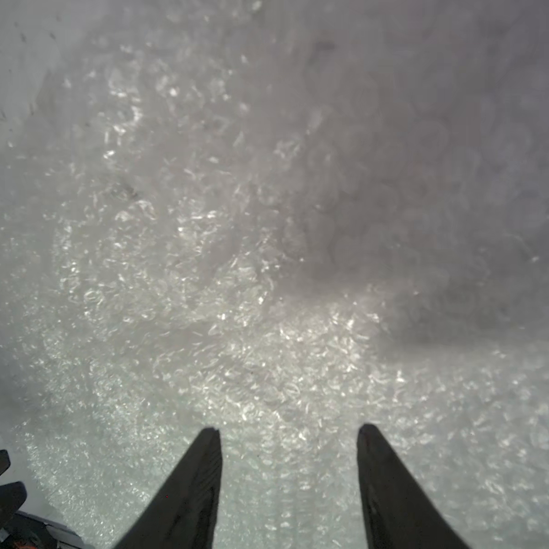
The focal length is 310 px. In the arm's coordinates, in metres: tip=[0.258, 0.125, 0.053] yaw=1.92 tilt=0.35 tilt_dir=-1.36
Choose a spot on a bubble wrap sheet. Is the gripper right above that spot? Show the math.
Bubble wrap sheet: at (310, 218)
Going straight down, the gripper lands at: (322, 354)
Gap right in the picture ≈ -0.006 m
Gap up in the picture ≈ 0.056 m
Picture right, in the arm's axes = (cos(yaw), sin(yaw)) = (cos(1.92), sin(1.92)) = (-0.342, 0.940)
Picture up, in the arm's axes = (-sin(yaw), cos(yaw)) = (-0.940, -0.342)
Move = gap right × picture right + gap up × picture up = -0.006 × (-0.342, 0.940) + 0.056 × (-0.940, -0.342) = (-0.051, -0.025) m
New position = tip + move = (0.258, 0.125) + (-0.051, -0.025) = (0.207, 0.100) m
Length of the move = √((-0.051)² + (-0.025)²) = 0.057 m
Lined up (within 0.02 m)? 0.057 ≥ 0.02, so no
